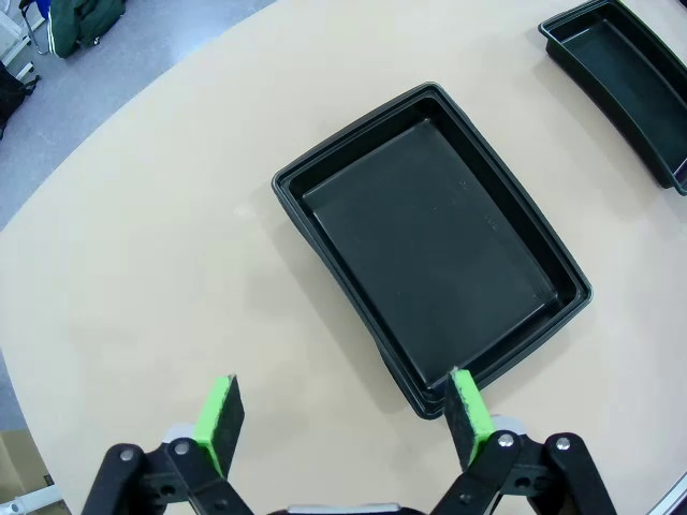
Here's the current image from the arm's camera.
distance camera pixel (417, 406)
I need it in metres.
0.218 m
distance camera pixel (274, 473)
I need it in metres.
0.247 m
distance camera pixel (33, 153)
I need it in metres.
1.429 m
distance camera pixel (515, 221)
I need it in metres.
0.251 m
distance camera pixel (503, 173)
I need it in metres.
0.239 m
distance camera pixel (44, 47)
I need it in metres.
1.581 m
